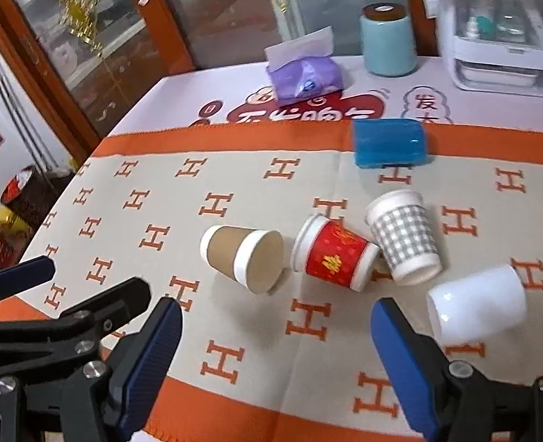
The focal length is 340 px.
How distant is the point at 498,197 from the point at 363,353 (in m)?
0.271

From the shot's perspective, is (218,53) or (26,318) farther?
(218,53)

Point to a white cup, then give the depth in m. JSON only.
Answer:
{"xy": [478, 302], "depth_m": 0.255}

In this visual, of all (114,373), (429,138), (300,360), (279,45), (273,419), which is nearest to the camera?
(114,373)

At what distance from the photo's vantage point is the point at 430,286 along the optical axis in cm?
33.2

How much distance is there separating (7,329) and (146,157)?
1.924 feet

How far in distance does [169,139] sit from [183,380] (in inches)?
19.10

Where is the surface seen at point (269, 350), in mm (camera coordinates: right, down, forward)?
(-3, 140, 341)

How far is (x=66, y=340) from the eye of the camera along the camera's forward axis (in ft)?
0.359

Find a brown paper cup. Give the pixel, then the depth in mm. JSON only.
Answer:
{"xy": [244, 257], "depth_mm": 346}

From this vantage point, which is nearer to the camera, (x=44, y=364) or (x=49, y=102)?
(x=44, y=364)

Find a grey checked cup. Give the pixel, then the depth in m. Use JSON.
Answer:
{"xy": [404, 234], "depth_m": 0.315}

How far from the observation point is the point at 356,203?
429 mm

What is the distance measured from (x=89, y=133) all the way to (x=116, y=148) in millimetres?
791

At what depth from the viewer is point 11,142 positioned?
1.284 meters

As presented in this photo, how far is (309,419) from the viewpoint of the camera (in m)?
0.283

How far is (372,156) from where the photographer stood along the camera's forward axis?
0.436m

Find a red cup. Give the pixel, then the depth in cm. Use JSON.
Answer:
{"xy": [334, 256], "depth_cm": 32.8}

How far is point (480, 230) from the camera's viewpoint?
0.350 meters

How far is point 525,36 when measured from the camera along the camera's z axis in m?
0.381

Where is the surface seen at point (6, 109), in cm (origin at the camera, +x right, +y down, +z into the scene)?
(-127.2, -52.4, 114.7)
